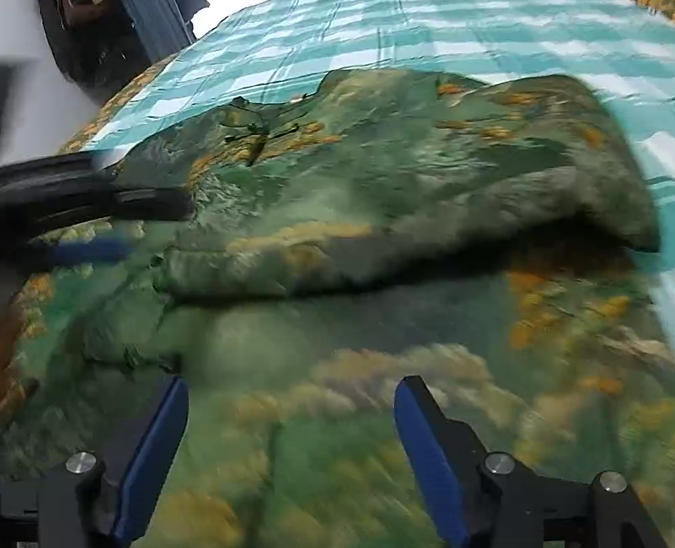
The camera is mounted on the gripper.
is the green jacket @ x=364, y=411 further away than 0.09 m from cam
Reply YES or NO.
YES

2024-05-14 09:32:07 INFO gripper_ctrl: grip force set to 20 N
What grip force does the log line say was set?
20 N

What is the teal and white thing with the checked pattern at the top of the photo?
A checked cloth

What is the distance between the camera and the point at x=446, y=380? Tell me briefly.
Maybe 0.165 m.

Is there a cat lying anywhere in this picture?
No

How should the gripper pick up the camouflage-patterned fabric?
Pinch a raised fold and lift gently

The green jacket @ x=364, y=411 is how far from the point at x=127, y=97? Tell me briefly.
Somewhere around 0.972 m.

